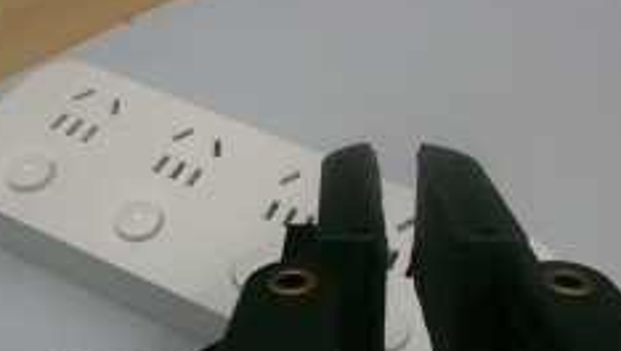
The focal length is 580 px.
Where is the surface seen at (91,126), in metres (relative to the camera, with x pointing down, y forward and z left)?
(-0.017, 0.210, 0.076)

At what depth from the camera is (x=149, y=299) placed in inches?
7.29

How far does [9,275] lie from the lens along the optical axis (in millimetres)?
210

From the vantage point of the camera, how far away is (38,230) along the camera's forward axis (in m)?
0.186

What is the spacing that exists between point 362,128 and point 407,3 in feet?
0.299

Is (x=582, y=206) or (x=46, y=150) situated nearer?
(x=46, y=150)

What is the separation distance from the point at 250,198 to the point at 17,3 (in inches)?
8.60

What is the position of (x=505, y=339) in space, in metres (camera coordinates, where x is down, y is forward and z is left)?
(0.024, 0.080, -0.028)

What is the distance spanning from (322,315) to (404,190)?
128 millimetres

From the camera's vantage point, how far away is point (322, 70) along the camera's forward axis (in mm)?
275

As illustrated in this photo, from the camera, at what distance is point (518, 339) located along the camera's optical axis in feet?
0.249

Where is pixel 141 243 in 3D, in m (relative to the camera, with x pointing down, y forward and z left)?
(0.021, 0.183, 0.052)

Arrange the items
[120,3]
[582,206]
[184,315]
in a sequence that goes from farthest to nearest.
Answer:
[120,3] → [582,206] → [184,315]

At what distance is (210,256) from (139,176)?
0.131 feet

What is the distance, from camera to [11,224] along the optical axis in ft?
0.633

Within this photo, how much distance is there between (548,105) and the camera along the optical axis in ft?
0.861

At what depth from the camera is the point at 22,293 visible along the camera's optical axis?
20.6 cm

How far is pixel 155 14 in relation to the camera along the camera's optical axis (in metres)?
0.294

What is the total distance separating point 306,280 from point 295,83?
200 mm

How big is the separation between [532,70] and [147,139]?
0.182m

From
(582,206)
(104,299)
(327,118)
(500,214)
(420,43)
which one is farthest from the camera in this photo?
(420,43)

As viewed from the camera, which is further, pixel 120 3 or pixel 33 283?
pixel 120 3

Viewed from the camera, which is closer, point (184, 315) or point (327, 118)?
point (184, 315)
